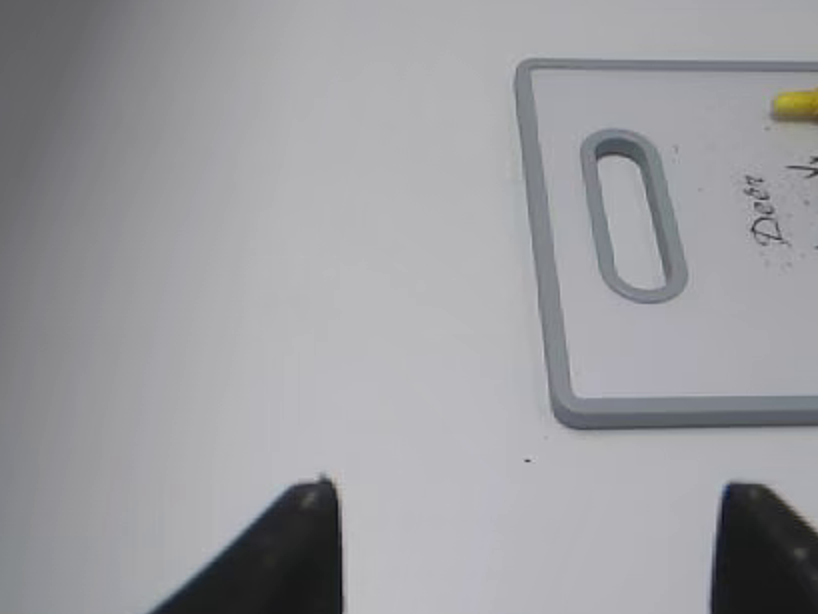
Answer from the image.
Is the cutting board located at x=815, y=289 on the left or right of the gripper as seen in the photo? right
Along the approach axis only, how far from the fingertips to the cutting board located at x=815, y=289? roughly 12.5 in
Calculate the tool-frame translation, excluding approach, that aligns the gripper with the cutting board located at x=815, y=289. 5.2 in to the right, then 3.2 in down
